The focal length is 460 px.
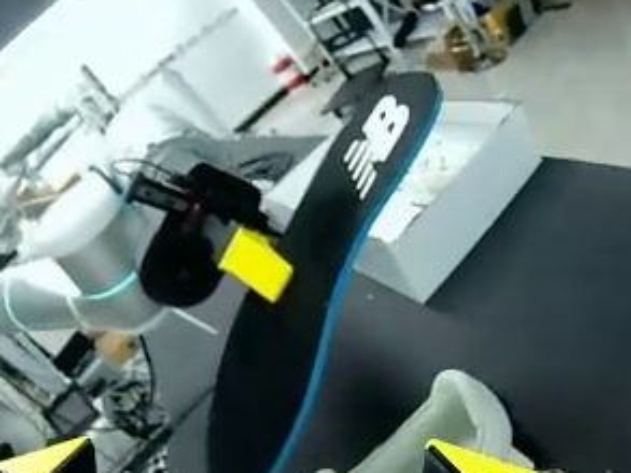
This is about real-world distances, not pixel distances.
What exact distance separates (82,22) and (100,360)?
144.46 inches

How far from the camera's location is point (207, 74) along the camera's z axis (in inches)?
187.41

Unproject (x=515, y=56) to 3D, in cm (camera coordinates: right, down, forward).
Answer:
(138.3, -124.6, 274.3)

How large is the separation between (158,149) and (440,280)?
36.1 cm

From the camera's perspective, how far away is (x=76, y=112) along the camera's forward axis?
1.453 m

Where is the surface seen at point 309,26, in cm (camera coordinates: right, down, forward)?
(-2.0, -229.8, 462.1)

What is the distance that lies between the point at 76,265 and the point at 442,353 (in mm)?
399

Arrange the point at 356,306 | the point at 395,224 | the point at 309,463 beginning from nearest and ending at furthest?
the point at 309,463 < the point at 356,306 < the point at 395,224

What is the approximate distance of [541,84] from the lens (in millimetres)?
2312

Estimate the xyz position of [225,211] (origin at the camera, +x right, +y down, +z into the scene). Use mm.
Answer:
(-61, -17, 304)

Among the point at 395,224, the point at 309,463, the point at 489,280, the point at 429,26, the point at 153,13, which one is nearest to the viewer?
the point at 309,463

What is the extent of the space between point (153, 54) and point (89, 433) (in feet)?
13.153

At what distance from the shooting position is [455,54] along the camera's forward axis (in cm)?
298.7

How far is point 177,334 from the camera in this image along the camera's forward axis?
85.9 cm

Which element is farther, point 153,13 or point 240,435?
point 153,13

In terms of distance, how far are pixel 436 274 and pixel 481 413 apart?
0.873 ft

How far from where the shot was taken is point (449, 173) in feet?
2.034

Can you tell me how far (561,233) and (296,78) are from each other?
5.211m

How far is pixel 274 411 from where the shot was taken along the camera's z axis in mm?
206

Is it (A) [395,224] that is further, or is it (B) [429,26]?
(B) [429,26]

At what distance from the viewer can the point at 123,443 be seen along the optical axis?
174.4 centimetres

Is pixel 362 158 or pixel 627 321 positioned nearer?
pixel 362 158

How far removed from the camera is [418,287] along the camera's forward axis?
53.4cm
